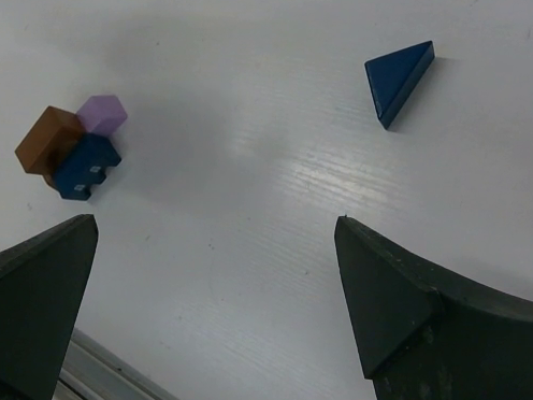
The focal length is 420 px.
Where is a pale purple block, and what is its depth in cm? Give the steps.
Location: (103, 113)
Edge pixels: (85, 131), (117, 99)
Size in the image = sqrt((117 - 85)**2 + (131 - 99)**2) = 45 px
Real size ~ 4.3 cm
Distance = focal length * real size / size in the image = 420 * 4.3 / 45 = 40.1 cm
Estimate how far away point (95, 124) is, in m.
0.385
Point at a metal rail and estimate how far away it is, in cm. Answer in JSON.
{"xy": [92, 369], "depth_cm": 38.9}
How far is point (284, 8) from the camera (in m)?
0.335
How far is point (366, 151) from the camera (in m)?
0.291
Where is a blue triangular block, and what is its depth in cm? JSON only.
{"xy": [400, 79], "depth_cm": 25.9}
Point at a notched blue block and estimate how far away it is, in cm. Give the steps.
Location: (86, 166)
Edge pixels: (61, 195), (109, 140)
Size in the image = sqrt((109 - 61)**2 + (195 - 140)**2) = 73 px
Real size ~ 6.7 cm
Distance = focal length * real size / size in the image = 420 * 6.7 / 73 = 38.5 cm
